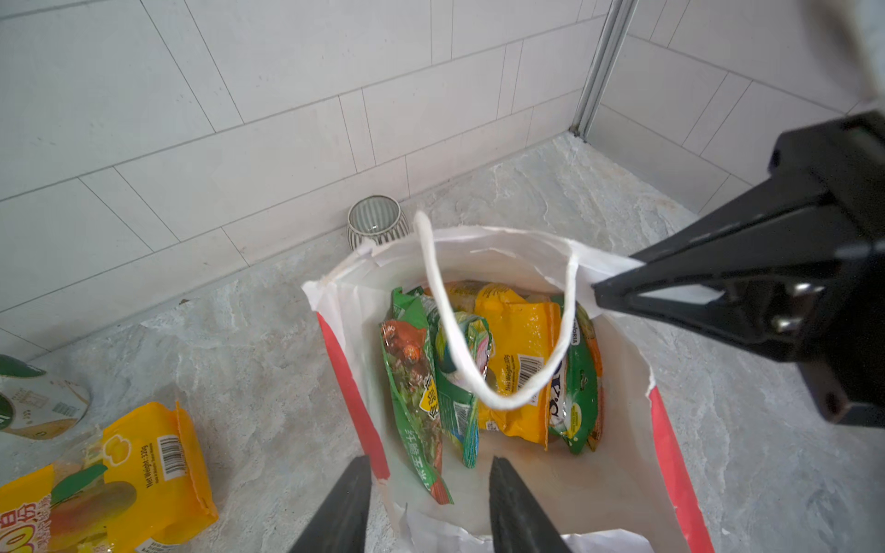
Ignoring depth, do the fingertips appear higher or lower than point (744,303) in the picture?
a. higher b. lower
b
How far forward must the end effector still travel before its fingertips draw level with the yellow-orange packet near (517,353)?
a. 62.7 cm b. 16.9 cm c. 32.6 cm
b
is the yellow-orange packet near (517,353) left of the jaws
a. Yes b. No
b
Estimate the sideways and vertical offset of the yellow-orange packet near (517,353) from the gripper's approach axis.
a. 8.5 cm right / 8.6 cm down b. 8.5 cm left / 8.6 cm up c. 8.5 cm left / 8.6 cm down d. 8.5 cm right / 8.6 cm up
a
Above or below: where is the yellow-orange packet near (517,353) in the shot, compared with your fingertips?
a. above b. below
a
